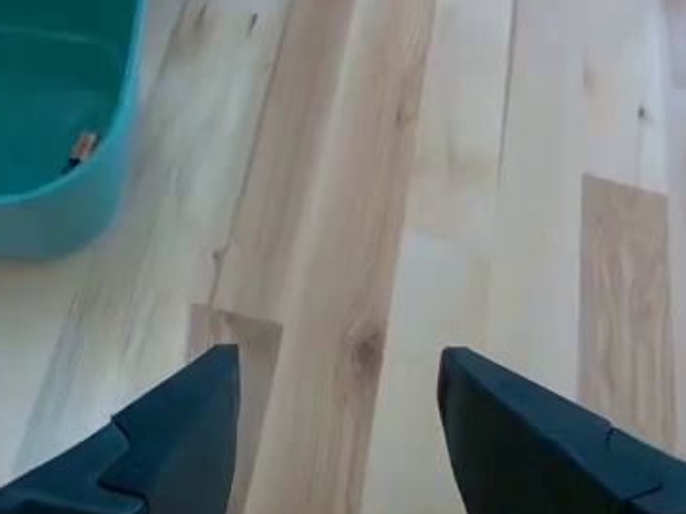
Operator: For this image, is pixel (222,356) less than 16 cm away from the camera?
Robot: Yes.
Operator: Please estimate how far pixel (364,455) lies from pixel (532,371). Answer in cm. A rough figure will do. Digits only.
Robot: 8
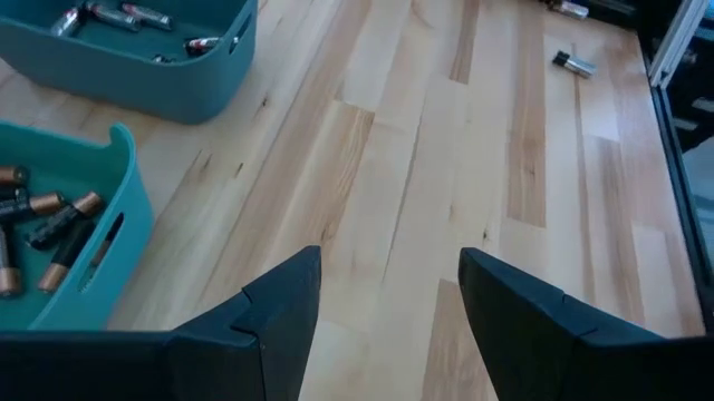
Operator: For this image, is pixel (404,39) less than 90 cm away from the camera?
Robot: Yes.
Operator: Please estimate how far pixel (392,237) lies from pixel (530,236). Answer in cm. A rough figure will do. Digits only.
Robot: 13
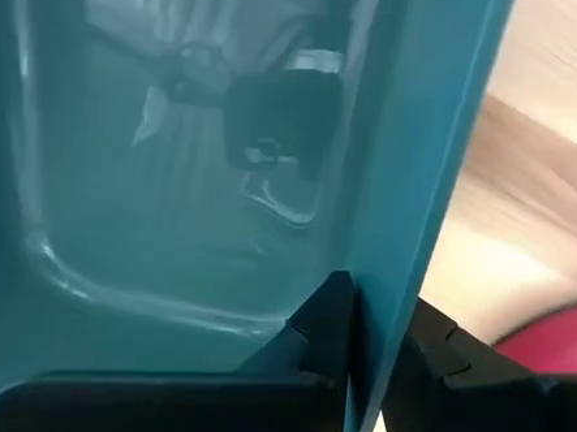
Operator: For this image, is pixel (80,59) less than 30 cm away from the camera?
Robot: Yes.
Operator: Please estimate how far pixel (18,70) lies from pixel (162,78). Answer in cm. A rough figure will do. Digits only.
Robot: 5
